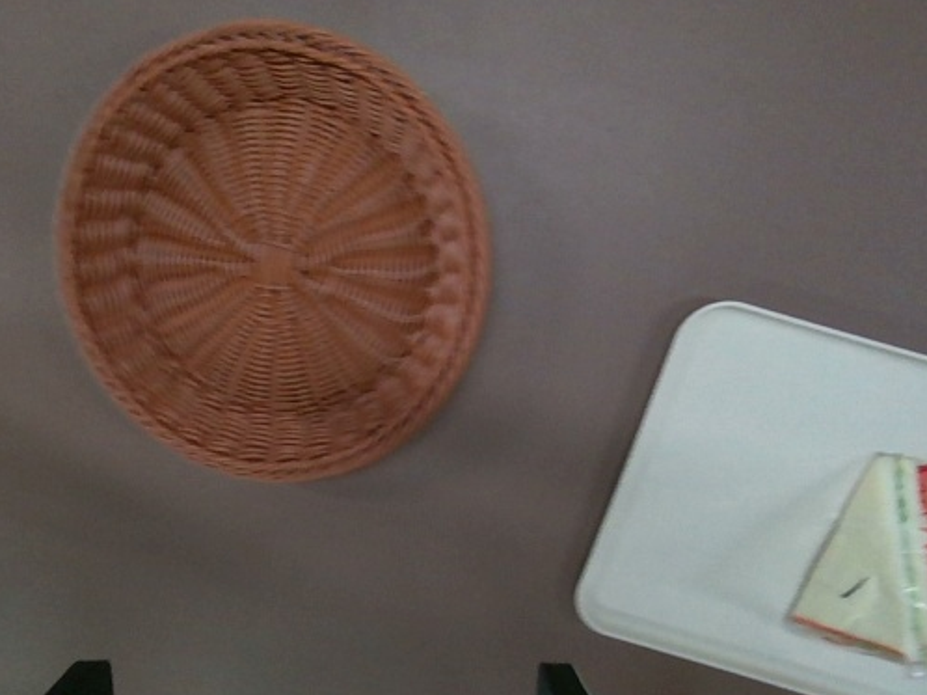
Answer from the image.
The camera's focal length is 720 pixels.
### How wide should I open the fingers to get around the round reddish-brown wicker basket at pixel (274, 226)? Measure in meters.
I'd say 0.286 m.

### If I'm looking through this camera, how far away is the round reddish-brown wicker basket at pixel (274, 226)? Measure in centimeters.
I'd say 49.8 cm.

